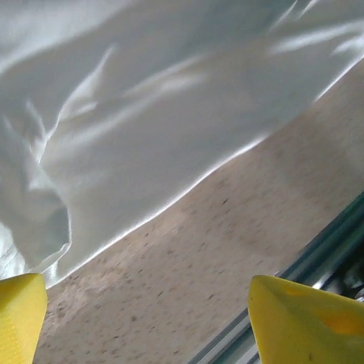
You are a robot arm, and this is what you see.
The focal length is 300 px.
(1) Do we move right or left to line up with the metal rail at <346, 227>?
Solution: right
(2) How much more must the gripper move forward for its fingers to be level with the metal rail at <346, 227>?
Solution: about 0.207m
